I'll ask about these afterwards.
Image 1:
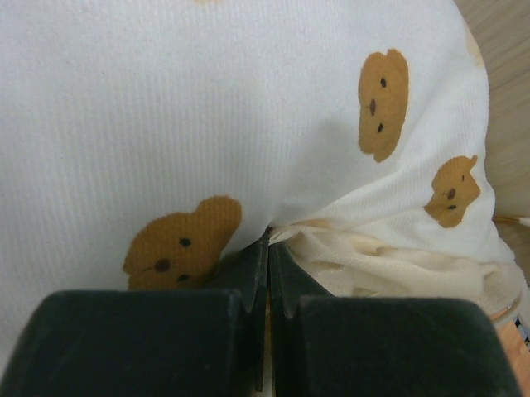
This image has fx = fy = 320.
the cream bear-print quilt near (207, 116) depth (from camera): 8.2 centimeters
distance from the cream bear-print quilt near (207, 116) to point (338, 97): 4.3 centimeters
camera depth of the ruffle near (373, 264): 13.2 centimeters
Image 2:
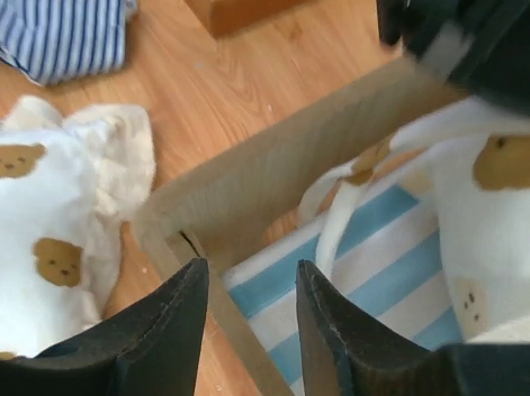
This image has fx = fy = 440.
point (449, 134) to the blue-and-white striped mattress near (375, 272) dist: 11.3 centimeters
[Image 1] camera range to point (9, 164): 6.8 centimeters
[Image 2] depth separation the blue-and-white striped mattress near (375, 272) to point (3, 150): 6.2 centimeters
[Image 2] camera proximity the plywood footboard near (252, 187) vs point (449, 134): Point (449, 134)
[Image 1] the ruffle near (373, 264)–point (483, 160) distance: 8.0 centimeters
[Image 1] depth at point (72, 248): 7.8 centimeters
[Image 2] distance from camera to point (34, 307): 26.6 centimeters
